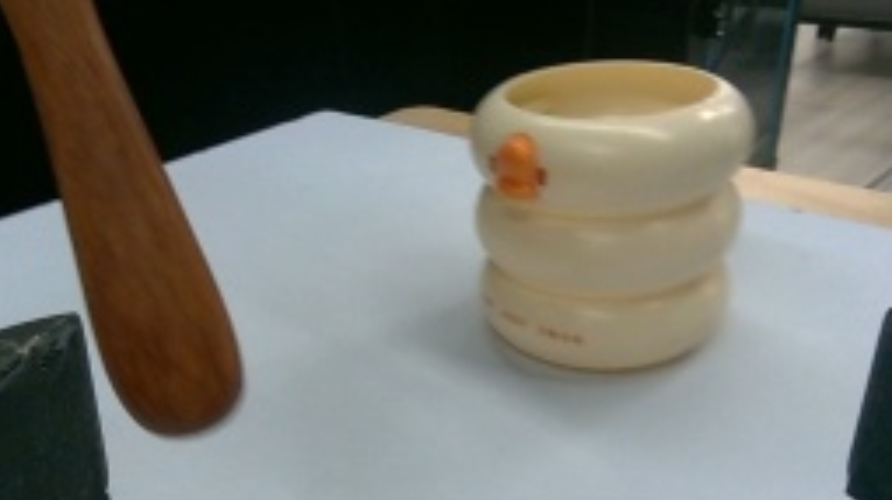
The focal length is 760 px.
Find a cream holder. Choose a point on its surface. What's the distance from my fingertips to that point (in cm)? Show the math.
Where the fingertips would meet: at (482, 397), depth ≈ 11.2 cm
Cream holder: at (610, 141), depth ≈ 24.8 cm
Ahead = object depth − fingertip depth = 24.8 − 11.2 = 13.6 cm
Right of the fingertips ≈ 5.3 cm
Down from the fingertips ≈ -7.6 cm
Distance = √(ahead² + right² + down²) = √(13.6² + 5.3² + (-7.6)²) = 16.5 cm
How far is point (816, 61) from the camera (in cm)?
334.1
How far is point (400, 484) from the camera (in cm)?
26.0
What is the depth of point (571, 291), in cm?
28.3
